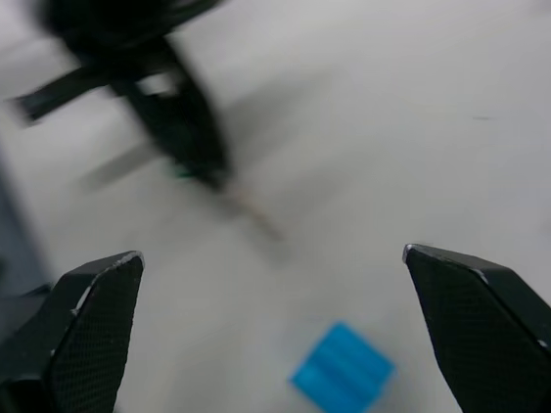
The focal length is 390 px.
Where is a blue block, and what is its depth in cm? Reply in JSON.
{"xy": [343, 376], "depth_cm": 14.2}
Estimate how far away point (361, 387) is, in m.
0.137
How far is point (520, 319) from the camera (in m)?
0.063
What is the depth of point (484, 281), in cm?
7.3
